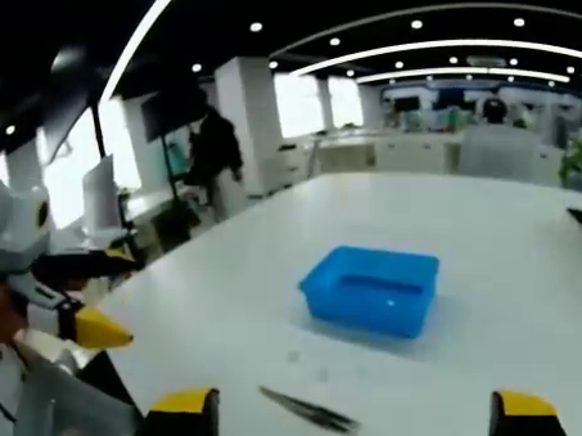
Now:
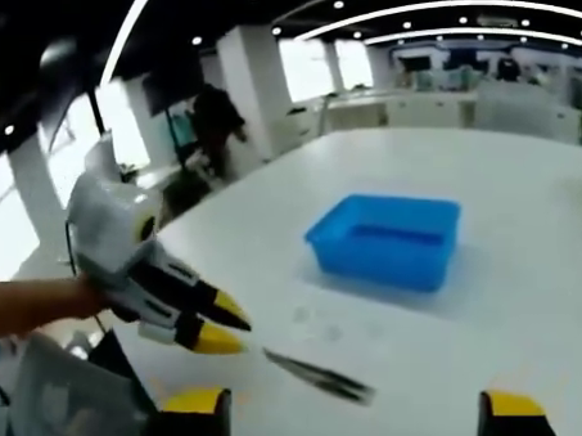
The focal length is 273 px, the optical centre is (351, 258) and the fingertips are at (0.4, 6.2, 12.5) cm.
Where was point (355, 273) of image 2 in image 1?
[343, 320]
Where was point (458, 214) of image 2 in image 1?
[437, 267]
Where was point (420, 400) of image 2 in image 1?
[402, 432]
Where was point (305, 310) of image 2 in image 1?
[296, 353]
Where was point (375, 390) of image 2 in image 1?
[361, 424]
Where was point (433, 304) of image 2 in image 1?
[414, 348]
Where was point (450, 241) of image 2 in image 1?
[429, 292]
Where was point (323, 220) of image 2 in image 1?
[314, 270]
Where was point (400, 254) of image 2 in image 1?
[384, 305]
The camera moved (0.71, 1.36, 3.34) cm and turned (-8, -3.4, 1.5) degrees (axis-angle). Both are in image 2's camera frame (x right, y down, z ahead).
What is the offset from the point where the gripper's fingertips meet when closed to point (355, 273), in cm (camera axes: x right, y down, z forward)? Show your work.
In image 1: (343, 320)
Lens distortion: small
Without the rotation = (343, 320) rotated by (8, 3.4, -1.5) degrees = (360, 281)
Parallax in y = 281 − 273 = 8 px, too small to triangulate
Depth by eye ≈ 32.9 cm
Right of the camera = (x − centre x) × depth / focal length = (355 − 351) × 32.9 / 273 = 0.5 cm
Down from the camera = (y − centre y) × depth / focal length = (273 − 258) × 32.9 / 273 = 1.8 cm
From the fingertips = (right, down, depth) − fingertips = (0.5, 1.8, 32.9) − (0.4, 6.2, 12.5) = (0.1, -4.4, 20.4) cm
If I closed now, would that point be between the fingertips? no
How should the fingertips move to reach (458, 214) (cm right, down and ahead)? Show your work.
In image 1: (437, 267)
Lens distortion: too large to triangulate
Depth by eye ≈ 31.1 cm
Right of the camera ≈ 12.9 cm
Down from the camera ≈ -5.4 cm
From the fingertips = (right, down, depth) − fingertips = (12.9, -5.4, 31.1) − (0.4, 6.2, 12.5) = (12.5, -11.6, 18.6) cm
If I closed now, would that point be between the fingertips? no
